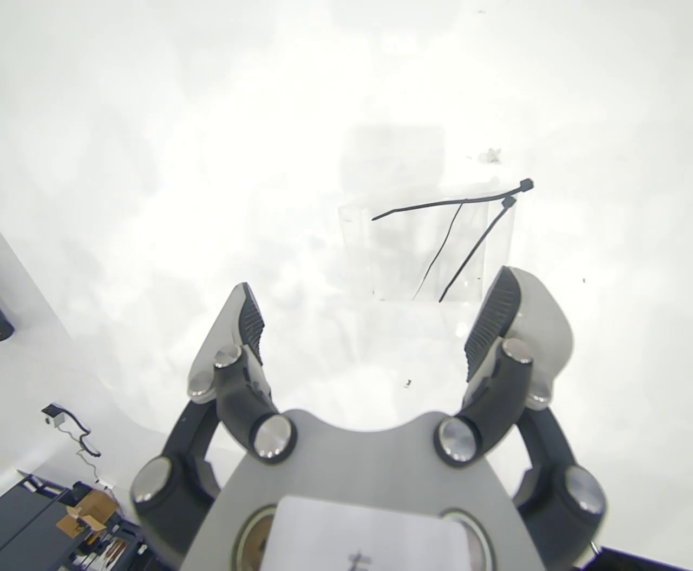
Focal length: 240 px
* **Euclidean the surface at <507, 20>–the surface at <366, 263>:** 16.1 centimeters.
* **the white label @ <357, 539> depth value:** 4.4 centimeters.
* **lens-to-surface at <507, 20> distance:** 12.4 centimeters.
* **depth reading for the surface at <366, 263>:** 19.7 centimeters.
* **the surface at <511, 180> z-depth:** 15.2 centimeters.
